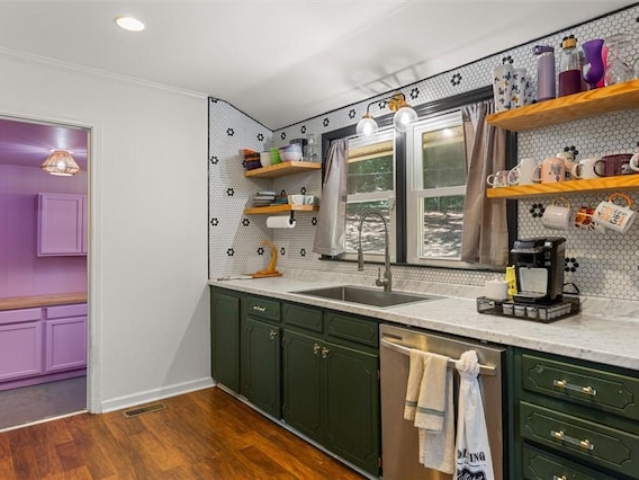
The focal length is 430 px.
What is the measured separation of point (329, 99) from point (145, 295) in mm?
2021

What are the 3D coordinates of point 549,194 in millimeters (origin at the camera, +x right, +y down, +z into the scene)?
(1033, -204, 1902)

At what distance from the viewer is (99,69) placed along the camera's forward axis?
3.03 meters

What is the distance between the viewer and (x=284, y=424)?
278cm

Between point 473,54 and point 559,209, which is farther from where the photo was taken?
point 473,54

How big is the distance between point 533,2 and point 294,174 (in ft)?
7.26

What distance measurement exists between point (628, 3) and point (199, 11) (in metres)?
2.03

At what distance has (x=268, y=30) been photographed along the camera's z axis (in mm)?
2489

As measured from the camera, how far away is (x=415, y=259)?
2.79m

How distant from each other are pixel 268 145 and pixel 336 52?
1.48 metres

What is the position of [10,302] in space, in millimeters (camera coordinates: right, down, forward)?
(-2767, 560, 3904)

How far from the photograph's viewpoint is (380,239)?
3064 mm

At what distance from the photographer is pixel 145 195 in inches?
128

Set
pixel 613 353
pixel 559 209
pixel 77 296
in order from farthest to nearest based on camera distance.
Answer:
pixel 77 296 > pixel 559 209 > pixel 613 353

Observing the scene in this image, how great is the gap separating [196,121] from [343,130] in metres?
1.22

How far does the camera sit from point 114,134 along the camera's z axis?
123 inches

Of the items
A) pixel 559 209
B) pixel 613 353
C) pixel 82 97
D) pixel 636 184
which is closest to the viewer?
pixel 613 353

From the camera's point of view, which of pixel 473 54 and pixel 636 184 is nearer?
pixel 636 184

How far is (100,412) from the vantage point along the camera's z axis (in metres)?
3.06

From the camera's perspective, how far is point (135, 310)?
3.22m

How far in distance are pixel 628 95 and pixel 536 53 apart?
1.46 ft

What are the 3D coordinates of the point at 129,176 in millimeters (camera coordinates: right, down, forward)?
(-1396, -468, 3191)

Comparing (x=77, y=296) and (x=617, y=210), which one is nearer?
(x=617, y=210)
